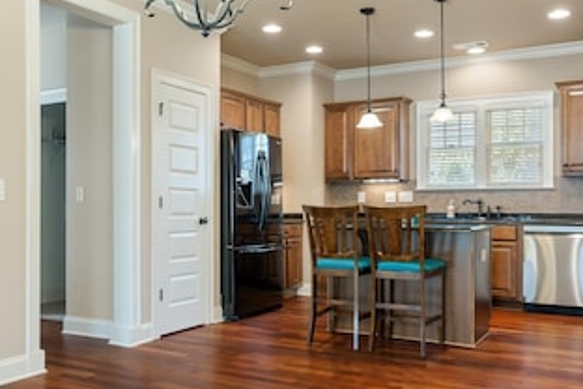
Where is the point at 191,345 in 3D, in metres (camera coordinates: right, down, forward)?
(-0.73, 1.10, 4.39)

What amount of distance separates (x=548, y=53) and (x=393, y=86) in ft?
5.67

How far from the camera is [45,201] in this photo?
6.42m

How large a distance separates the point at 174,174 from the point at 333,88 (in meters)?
3.34

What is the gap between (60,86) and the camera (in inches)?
225

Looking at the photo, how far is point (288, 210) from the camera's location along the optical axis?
7.29 metres

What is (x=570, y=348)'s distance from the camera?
4.24 metres

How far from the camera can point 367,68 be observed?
287 inches

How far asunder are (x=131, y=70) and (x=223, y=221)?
1.60 meters

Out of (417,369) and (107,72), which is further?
(107,72)

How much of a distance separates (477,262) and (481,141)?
8.86 ft

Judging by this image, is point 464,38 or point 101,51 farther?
point 464,38

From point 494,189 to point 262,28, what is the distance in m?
3.12

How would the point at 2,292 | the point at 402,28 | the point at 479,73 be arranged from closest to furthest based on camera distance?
the point at 2,292
the point at 402,28
the point at 479,73

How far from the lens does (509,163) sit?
6600mm

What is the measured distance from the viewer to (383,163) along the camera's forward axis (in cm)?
701

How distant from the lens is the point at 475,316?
432 cm

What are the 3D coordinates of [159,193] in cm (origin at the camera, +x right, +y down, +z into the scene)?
(-102, -1, 464)

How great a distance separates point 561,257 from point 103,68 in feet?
14.4

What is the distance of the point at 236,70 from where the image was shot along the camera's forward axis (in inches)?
276

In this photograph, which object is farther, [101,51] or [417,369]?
[101,51]

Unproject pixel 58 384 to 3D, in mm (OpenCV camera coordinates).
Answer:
(-1334, 1087, 3442)

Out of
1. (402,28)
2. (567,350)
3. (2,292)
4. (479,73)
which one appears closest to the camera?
(2,292)
